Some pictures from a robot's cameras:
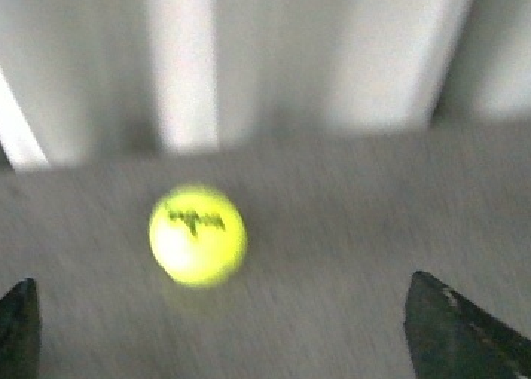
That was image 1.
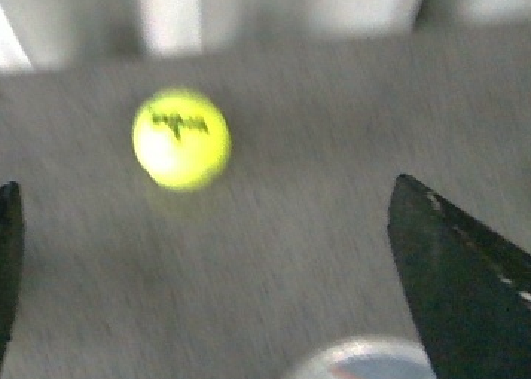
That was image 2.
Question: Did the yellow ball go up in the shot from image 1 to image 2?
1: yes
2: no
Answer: 1: yes

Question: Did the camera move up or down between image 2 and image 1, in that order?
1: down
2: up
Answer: 2: up

